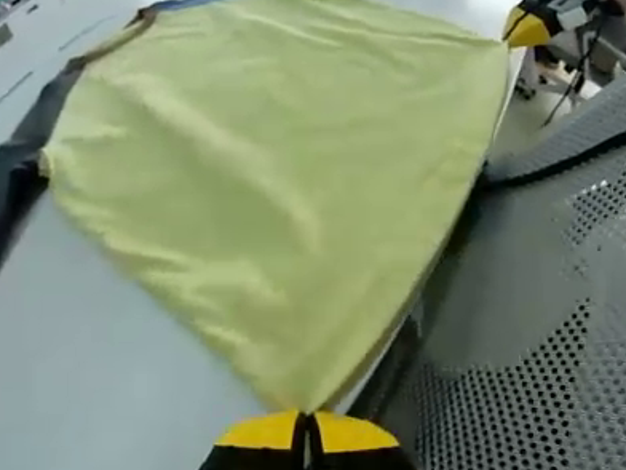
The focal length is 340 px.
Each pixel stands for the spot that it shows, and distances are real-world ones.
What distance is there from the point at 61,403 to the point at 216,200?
5.10 inches

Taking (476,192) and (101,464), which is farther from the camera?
(476,192)

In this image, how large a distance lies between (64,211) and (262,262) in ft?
0.462

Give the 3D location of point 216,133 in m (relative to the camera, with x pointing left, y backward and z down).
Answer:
(0.056, -0.187, -0.060)

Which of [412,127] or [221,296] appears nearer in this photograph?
[221,296]

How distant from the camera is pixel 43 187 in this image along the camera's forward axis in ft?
0.613

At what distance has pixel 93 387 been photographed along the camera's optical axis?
11.9 centimetres

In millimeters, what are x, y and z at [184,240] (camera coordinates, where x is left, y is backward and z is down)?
(61, -153, 2)

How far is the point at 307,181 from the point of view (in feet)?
0.546

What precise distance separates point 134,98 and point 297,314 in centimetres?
20.8

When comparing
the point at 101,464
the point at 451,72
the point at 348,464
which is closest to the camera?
the point at 348,464

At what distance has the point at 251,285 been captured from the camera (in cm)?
14.0

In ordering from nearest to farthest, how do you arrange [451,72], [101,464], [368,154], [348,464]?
[348,464], [101,464], [368,154], [451,72]

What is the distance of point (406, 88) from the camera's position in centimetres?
20.9

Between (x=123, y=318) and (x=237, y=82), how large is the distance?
0.169 meters

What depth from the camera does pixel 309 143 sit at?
181 mm

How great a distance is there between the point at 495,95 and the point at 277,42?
0.573 ft

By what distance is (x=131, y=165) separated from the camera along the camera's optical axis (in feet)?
0.596

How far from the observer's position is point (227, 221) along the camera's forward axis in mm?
156

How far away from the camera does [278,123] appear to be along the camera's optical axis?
0.622 ft

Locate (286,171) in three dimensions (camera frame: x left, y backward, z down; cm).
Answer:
(1.3, -17.0, -3.2)

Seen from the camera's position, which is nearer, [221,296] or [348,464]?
[348,464]

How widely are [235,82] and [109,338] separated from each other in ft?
0.589
